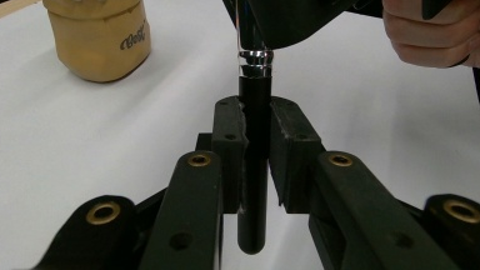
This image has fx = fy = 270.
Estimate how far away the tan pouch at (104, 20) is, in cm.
21.8
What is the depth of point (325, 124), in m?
0.23
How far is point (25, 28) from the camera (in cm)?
30.1
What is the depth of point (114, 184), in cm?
17.6
